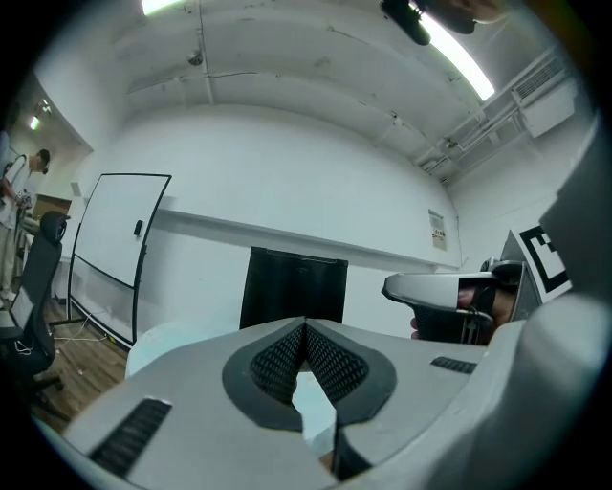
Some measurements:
the spot at pixel 253,324/the spot at pixel 375,234 closer to camera:
The spot at pixel 253,324
the spot at pixel 289,213 to the spot at pixel 253,324 straight line:
85.5 centimetres
more remote of the spot at pixel 289,213 and the spot at pixel 423,161:
The spot at pixel 423,161
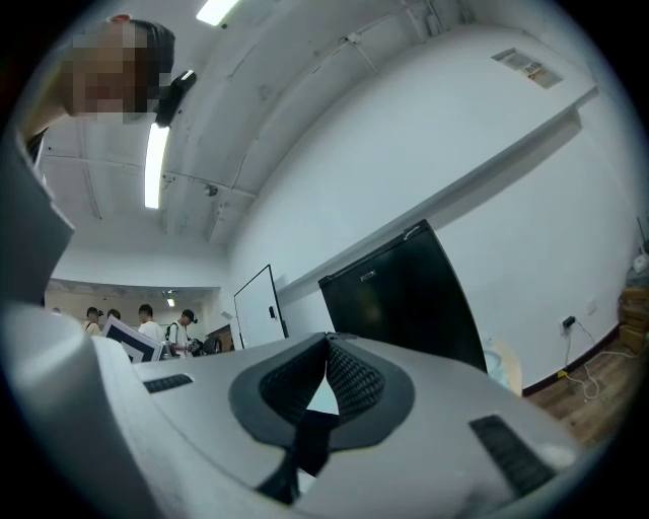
the spot at pixel 240,246/the spot at pixel 465,275 closer to camera:
The spot at pixel 465,275
the spot at pixel 385,170 to the spot at pixel 204,251 straight line:
354.7 centimetres
more remote of the spot at pixel 385,170 and the spot at pixel 275,215:
The spot at pixel 275,215
